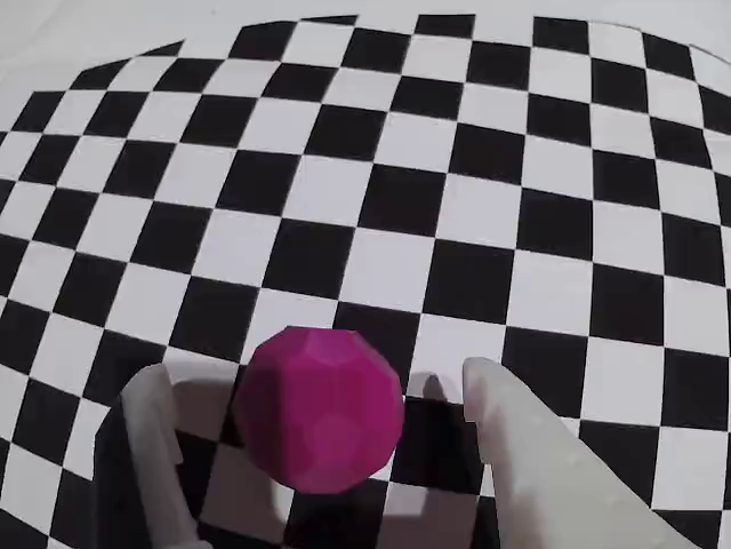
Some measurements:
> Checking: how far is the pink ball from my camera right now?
About 10.6 cm from the camera.
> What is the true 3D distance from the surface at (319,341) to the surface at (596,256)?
I'd say 7.7 cm.
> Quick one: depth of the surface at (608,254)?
It's roughly 15.3 cm from the lens.
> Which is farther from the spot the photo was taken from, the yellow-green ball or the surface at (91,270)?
I'd need a view that shows the yellow-green ball, and this one doesn't.
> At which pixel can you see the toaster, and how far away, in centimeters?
I don't see a toaster.
